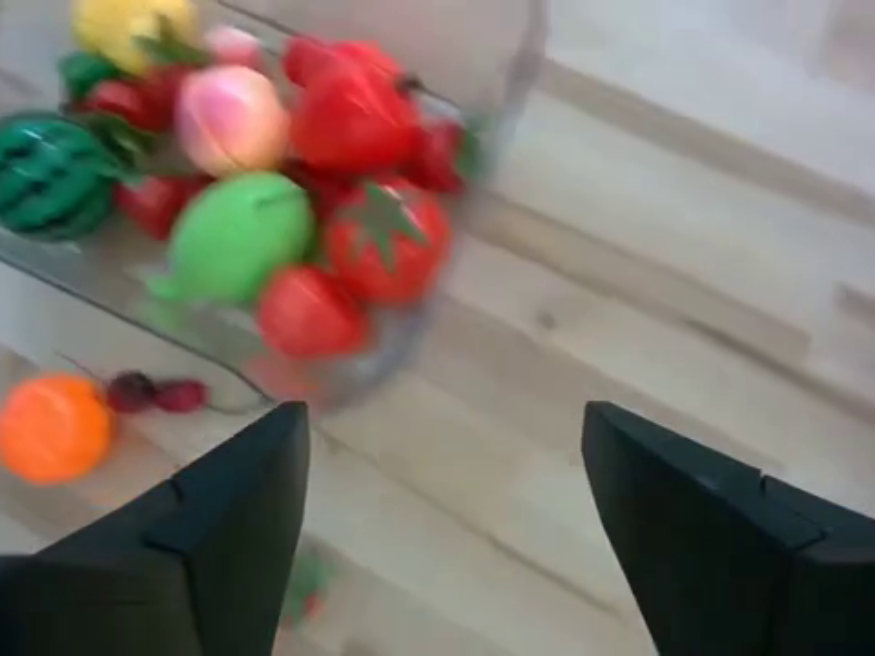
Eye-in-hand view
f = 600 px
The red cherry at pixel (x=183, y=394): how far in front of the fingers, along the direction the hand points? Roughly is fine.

Approx. 6 inches.

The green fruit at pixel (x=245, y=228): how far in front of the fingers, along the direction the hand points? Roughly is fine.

Approx. 6 inches.

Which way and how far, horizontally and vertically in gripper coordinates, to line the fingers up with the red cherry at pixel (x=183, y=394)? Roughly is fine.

Move 5 inches left and 3 inches down.

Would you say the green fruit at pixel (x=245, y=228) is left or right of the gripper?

Pretty sure it's left.

